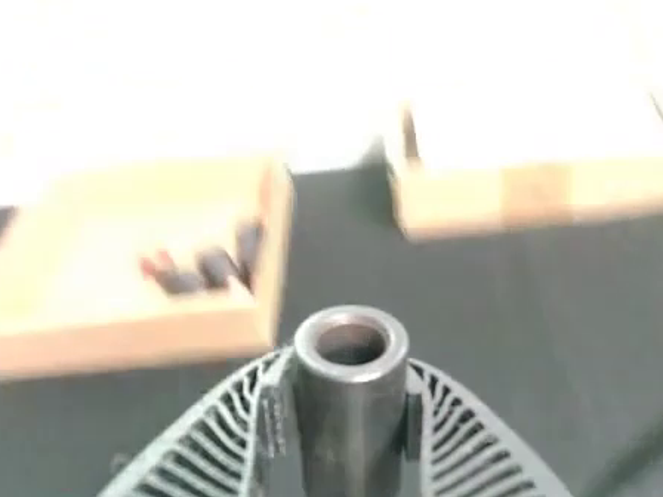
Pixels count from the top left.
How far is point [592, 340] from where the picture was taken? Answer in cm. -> Maybe 32.4 centimeters.
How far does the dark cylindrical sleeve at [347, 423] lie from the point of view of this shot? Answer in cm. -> 11.4 centimeters.
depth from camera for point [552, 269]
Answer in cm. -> Close to 36.4 centimeters.
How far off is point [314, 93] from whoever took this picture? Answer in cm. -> Depth: 47.4 centimeters.
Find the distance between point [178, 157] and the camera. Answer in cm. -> Its depth is about 45.3 centimeters.
